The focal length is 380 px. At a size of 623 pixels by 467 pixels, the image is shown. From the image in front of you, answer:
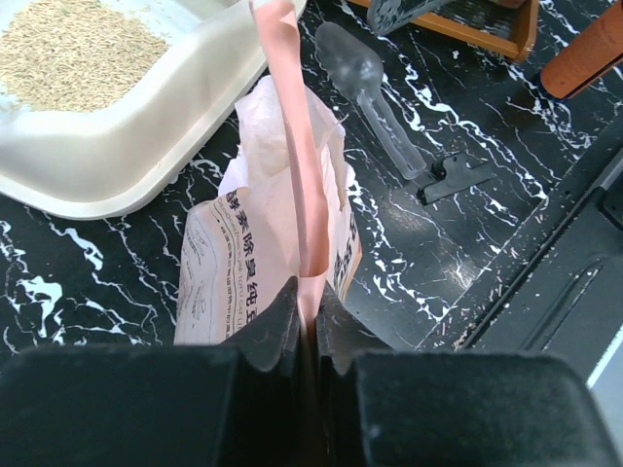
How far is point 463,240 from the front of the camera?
17.32 inches

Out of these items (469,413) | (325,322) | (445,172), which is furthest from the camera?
(445,172)

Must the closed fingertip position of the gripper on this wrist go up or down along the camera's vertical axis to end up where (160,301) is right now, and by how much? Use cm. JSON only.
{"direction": "down", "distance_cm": 4.3}

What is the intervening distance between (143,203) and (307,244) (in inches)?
11.92

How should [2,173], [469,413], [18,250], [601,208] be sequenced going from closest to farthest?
1. [469,413]
2. [2,173]
3. [18,250]
4. [601,208]

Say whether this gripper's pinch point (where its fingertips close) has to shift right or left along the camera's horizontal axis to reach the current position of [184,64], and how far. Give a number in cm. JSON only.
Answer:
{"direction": "left", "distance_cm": 9.4}

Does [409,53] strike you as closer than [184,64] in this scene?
No

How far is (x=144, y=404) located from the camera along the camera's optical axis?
32 mm

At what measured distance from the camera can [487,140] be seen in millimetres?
482

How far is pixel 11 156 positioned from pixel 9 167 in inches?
0.79

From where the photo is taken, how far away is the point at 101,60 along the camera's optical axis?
1.311 feet

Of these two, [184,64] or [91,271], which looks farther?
[91,271]

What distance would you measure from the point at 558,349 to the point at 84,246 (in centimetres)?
51.5

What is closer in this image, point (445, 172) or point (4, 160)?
point (4, 160)

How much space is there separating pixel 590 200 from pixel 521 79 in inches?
7.41

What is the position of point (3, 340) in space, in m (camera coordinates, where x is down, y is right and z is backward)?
(0.092, -0.276, -0.335)

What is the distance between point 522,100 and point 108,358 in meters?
0.596

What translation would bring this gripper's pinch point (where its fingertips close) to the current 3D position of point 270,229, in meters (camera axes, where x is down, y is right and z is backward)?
(-0.023, -0.016, -0.008)

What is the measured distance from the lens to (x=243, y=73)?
0.350m

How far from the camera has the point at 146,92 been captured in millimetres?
266

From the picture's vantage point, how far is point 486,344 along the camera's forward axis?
0.410 m

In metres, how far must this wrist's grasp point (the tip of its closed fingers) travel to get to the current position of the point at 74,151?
0.201

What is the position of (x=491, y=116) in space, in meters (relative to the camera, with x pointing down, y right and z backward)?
(-0.158, 0.233, -0.493)

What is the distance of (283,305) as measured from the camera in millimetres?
111

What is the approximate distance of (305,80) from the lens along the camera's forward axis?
1.504ft

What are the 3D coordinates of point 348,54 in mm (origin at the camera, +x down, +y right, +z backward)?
(-222, 44, -461)

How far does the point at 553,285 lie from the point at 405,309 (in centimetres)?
18.9
